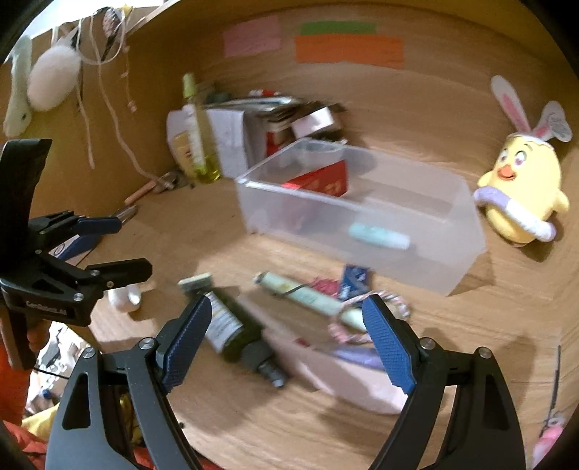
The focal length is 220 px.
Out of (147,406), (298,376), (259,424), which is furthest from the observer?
(298,376)

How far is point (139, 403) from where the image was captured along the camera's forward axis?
40 mm

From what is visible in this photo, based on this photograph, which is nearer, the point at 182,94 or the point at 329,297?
the point at 329,297

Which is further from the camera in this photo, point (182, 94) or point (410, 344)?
point (182, 94)

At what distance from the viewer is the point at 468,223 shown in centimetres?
17.9

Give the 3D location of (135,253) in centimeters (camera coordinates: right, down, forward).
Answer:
(-21.4, 1.9, 27.0)

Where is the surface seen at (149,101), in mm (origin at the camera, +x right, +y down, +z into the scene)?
(-288, -296, 343)

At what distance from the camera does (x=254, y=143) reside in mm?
351

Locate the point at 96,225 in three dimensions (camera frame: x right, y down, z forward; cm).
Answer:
(-19.6, -1.5, 17.2)

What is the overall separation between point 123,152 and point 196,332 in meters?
0.438

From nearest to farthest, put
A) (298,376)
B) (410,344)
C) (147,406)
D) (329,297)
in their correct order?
(147,406), (410,344), (298,376), (329,297)

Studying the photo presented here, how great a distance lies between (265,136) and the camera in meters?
0.365

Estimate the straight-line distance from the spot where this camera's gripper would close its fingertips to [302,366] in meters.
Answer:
0.056

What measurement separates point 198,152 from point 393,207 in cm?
34.7

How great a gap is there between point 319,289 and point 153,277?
19.4 cm

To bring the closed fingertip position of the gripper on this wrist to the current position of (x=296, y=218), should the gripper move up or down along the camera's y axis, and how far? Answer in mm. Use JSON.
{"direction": "up", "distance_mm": 59}

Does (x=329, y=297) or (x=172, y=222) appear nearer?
(x=329, y=297)

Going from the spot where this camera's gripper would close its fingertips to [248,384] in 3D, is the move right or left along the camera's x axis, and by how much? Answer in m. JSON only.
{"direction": "left", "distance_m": 0.029}

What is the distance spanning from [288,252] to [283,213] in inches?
1.85

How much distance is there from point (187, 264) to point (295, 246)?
0.130 m

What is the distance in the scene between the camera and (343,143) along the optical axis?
360 millimetres

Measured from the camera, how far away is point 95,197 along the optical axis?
0.315 meters

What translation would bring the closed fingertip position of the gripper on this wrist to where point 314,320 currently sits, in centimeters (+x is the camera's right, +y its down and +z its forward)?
(2.5, 3.4, 5.7)

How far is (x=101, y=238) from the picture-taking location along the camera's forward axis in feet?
1.008

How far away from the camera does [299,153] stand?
1.069 feet

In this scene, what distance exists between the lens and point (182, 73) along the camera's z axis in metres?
0.381

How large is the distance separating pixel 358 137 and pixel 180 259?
1.245ft
